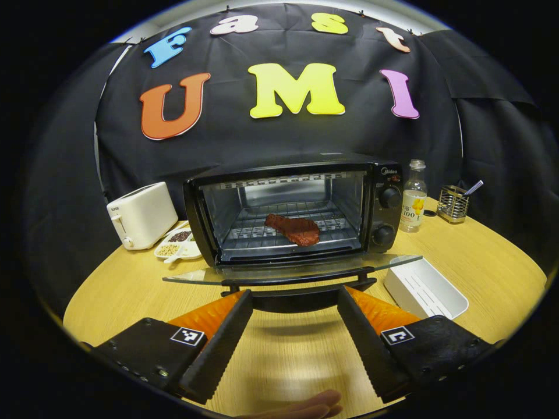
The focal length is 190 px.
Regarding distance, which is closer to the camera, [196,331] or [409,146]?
[196,331]

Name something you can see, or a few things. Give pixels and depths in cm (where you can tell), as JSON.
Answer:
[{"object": "door handle", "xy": [298, 300], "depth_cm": 13.1}, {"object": "open electric oven", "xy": [290, 210], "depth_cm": 45.6}, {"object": "table", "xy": [486, 256]}, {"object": "bottle", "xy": [414, 196], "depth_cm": 31.4}]

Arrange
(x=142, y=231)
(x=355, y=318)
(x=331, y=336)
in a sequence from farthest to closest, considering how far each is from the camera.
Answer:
(x=142, y=231)
(x=331, y=336)
(x=355, y=318)

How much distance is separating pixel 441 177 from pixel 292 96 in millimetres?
760

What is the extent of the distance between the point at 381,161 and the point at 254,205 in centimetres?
35.2

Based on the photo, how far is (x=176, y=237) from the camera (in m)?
0.420

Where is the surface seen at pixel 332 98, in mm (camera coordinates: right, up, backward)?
(172, 442, -522)

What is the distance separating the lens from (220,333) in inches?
2.98

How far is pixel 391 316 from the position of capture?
7.9 cm

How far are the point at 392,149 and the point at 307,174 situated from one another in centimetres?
56.2

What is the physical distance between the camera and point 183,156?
0.563m

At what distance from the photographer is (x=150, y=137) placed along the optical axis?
520 millimetres

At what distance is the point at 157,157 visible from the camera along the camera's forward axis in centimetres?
55.0

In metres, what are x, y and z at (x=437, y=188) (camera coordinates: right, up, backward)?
(0.726, 0.117, -0.628)

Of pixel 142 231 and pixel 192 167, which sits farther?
pixel 192 167

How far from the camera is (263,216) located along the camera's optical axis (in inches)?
17.11

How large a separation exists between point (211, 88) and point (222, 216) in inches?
21.77

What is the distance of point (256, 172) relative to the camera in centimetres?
22.8
